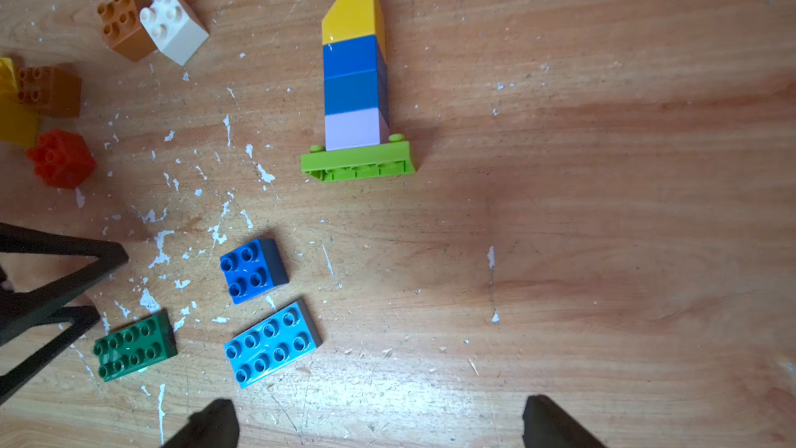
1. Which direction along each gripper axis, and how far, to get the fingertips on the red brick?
Left 9.8 in, up 1.4 in, forward 6.8 in
